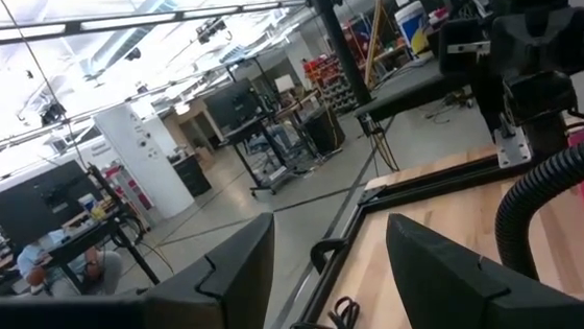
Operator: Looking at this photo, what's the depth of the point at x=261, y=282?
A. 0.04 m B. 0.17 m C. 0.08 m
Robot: C. 0.08 m
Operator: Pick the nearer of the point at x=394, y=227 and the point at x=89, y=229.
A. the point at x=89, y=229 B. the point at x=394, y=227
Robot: B. the point at x=394, y=227
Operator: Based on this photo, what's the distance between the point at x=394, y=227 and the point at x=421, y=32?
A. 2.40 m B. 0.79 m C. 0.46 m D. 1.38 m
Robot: D. 1.38 m
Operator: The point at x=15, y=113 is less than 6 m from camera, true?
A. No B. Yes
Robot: B. Yes
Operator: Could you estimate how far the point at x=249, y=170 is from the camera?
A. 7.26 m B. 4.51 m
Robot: B. 4.51 m
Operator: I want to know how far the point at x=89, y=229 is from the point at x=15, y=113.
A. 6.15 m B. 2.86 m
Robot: B. 2.86 m
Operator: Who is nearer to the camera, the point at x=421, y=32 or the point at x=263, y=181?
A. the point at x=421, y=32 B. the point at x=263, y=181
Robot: A. the point at x=421, y=32
